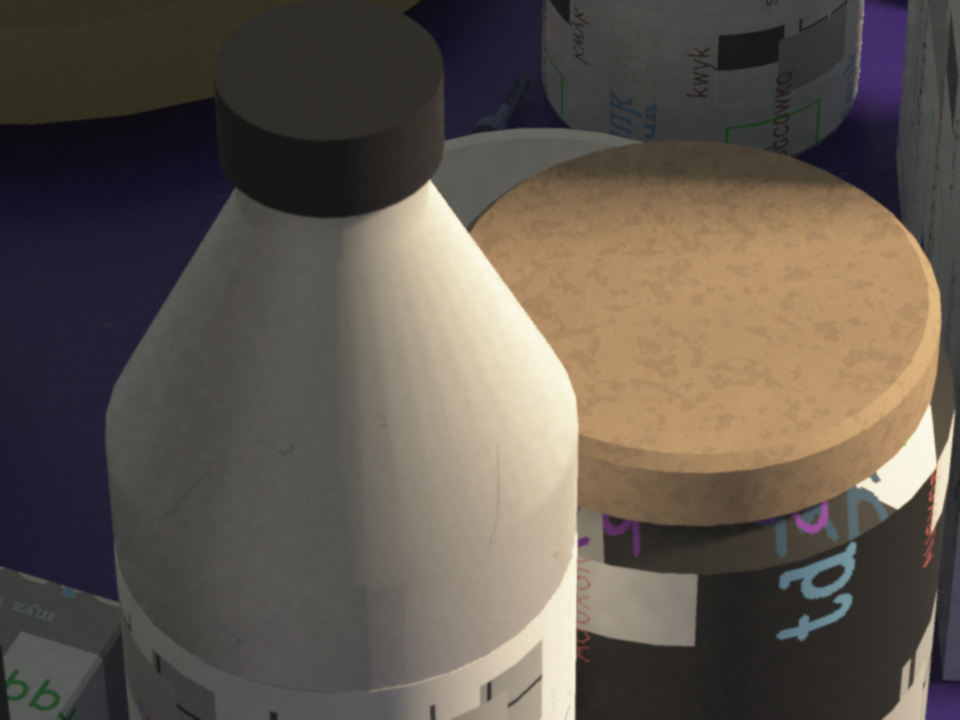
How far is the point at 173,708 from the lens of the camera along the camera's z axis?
58.9 centimetres

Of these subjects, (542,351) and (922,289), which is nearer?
(542,351)

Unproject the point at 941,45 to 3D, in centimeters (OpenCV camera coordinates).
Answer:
(8.4, -5.7, 75.3)

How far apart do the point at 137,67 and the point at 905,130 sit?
6.25 inches

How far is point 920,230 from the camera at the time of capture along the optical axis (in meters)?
0.793

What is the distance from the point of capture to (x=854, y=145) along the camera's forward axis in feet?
2.803

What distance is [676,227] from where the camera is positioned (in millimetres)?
658

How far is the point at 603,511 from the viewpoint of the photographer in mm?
628

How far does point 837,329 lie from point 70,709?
0.148 meters

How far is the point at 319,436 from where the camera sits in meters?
0.552

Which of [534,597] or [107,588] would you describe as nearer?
[534,597]

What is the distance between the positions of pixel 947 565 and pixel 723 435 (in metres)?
0.123

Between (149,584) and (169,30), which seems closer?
(149,584)

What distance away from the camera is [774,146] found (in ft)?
2.755

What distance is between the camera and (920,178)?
0.793m

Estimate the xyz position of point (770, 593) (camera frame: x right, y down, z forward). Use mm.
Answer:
(44, 36, 633)

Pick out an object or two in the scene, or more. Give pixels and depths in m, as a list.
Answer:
- jar (739,430): 0.623 m

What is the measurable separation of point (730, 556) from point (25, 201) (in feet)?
0.846
